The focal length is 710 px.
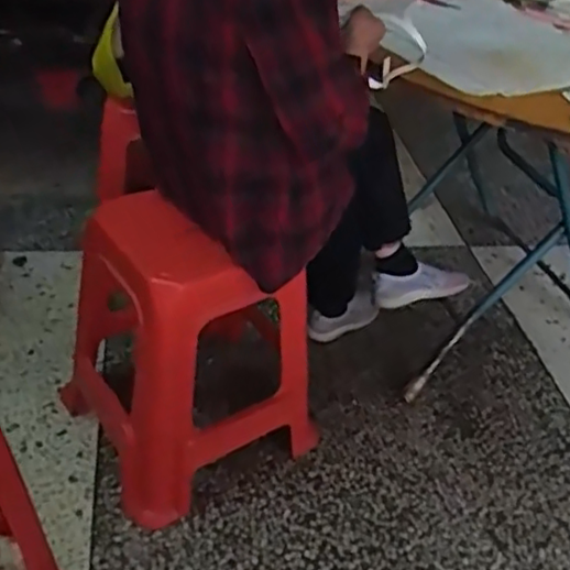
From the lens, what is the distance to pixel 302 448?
1459 millimetres

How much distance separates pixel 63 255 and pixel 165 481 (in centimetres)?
88.1

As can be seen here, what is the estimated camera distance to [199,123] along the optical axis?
0.995 m

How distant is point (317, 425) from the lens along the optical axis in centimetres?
152.3

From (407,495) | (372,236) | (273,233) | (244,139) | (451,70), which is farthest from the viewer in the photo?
(372,236)

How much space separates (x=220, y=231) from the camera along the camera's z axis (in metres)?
1.136

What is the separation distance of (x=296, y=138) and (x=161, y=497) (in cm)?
70.6

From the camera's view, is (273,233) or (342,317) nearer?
(273,233)

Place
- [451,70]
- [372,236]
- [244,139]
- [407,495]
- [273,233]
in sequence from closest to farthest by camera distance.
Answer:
[244,139], [273,233], [451,70], [407,495], [372,236]

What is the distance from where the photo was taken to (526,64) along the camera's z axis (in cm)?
133.9

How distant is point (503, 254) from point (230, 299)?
127.5cm

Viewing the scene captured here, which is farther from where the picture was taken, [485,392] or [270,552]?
[485,392]

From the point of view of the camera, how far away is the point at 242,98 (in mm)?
917

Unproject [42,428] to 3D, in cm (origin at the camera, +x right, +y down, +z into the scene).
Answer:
(-47.3, 27.8, 144.8)

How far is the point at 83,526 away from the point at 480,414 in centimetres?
84.5

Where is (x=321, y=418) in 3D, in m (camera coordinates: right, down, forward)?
(0.080, 0.282, 1.543)

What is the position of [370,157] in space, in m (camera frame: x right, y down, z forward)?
(0.179, -0.266, 1.472)

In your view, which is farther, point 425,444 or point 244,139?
point 425,444

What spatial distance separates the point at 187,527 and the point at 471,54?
3.302 feet

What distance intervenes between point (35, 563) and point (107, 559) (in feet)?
1.092

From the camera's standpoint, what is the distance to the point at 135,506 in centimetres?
131.9

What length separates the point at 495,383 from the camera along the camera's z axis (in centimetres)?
166.8

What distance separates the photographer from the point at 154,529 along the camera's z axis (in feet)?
4.282
